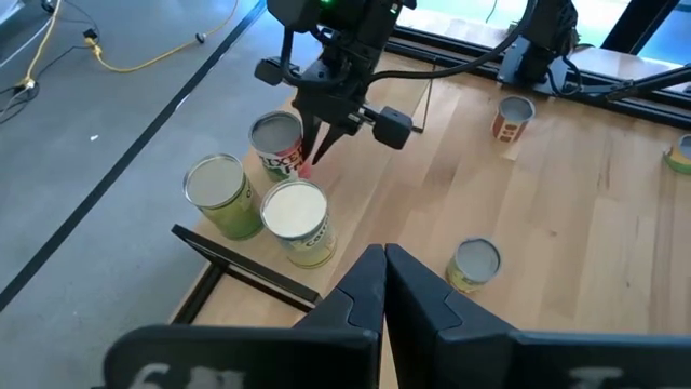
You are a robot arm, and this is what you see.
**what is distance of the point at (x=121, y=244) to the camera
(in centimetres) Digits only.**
152.4

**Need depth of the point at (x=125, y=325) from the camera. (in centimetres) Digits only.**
135.8

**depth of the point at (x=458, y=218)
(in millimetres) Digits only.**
600

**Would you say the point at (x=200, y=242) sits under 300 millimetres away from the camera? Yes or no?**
No

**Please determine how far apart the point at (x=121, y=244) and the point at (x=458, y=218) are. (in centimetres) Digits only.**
151.4

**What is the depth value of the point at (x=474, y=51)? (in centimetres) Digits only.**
77.0

